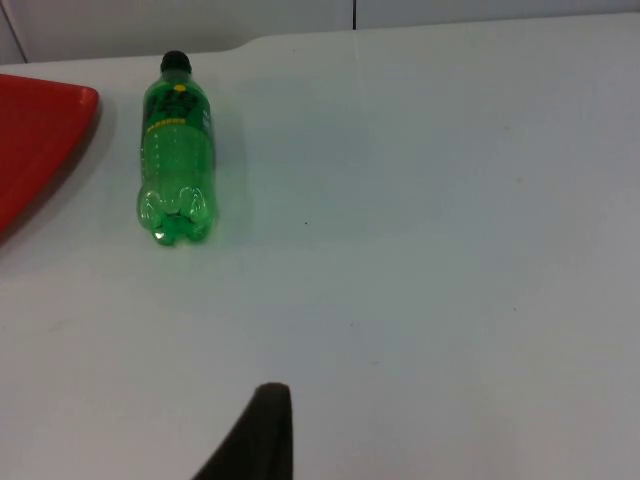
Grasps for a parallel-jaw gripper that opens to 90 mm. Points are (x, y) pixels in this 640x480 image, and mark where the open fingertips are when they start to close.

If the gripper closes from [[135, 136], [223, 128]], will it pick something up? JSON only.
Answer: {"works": true}

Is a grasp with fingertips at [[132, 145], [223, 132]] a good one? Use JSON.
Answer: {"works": true}

